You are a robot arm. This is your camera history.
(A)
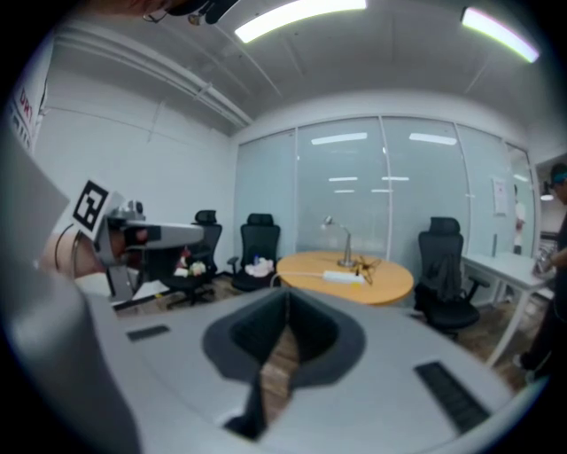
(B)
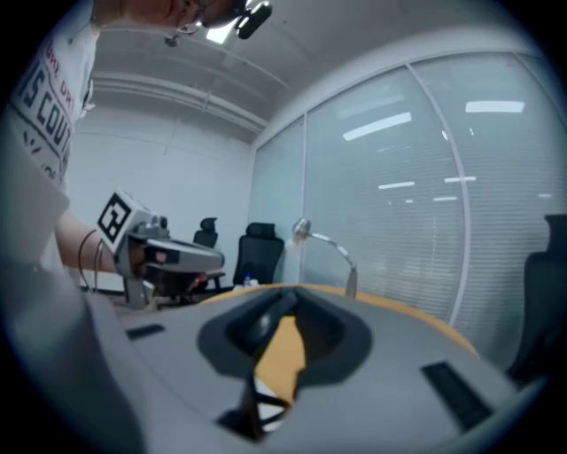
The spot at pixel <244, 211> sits two hundred three centimetres from the camera.
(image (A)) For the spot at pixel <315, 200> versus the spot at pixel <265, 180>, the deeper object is the spot at pixel <265, 180>.
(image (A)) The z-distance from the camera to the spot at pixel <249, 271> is one hundred forty-nine centimetres.
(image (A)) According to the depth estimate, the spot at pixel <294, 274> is seventy-nine centimetres from the camera.
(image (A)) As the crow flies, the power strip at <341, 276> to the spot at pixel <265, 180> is one hundred sixty-one centimetres.
